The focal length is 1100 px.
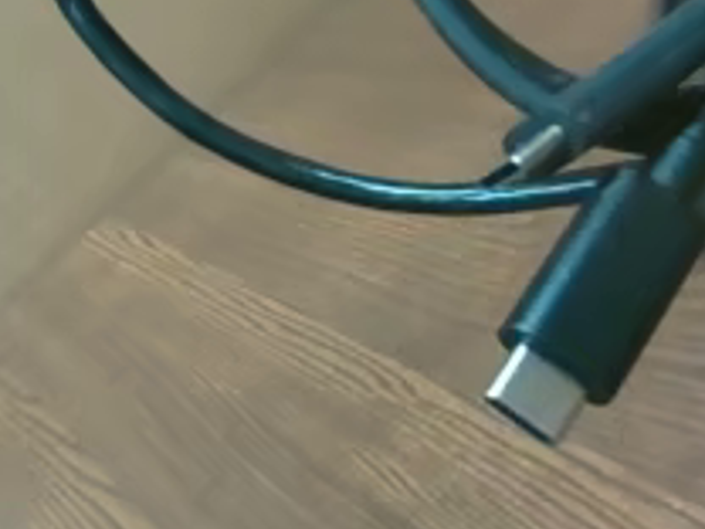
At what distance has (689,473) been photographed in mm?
492

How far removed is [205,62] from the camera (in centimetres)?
105.8

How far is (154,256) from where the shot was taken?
89.7 centimetres

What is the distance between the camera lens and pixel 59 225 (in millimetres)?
1005

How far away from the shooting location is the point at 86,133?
100.2 cm

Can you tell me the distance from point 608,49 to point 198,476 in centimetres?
38.9

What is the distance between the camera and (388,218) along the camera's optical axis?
0.757 m

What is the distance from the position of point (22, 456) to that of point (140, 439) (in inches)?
4.62

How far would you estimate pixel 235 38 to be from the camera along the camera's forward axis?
1.070 m

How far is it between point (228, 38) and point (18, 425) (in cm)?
45.1

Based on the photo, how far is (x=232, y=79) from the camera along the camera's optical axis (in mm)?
1077

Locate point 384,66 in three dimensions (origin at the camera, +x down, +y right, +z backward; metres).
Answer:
(-0.164, 0.022, -0.940)

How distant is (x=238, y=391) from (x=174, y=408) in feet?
0.172

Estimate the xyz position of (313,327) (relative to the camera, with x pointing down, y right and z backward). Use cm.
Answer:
(3.9, -2.7, -70.3)

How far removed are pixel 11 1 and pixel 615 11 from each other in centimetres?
49.2

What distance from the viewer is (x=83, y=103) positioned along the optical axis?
994 mm

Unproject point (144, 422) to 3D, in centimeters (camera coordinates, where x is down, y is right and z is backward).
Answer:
(10.4, -13.6, -71.6)

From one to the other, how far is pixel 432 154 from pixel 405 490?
29.8cm
